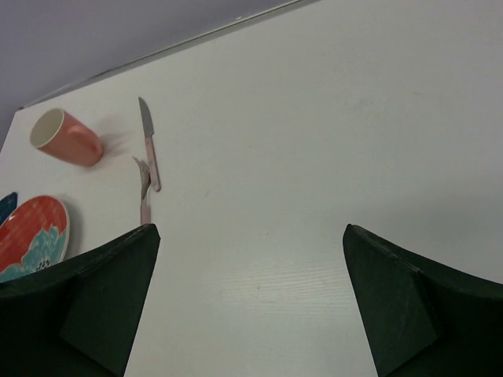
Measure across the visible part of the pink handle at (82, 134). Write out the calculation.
True size ≈ 6.9 cm
Edges: (71, 126), (102, 148)
Size in the image = sqrt((102 - 71)^2 + (148 - 126)^2) = 38 px
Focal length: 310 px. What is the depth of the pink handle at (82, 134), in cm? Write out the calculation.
Depth = focal length * true size / size in the image = 310 * 6.9 / 38 = 56.3 cm
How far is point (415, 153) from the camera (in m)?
0.365
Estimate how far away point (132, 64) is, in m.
0.702
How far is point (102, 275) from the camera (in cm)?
9.5
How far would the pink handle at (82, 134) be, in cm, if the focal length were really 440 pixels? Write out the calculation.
Depth = focal length * true size / size in the image = 440 * 6.9 / 38 = 79.9 cm
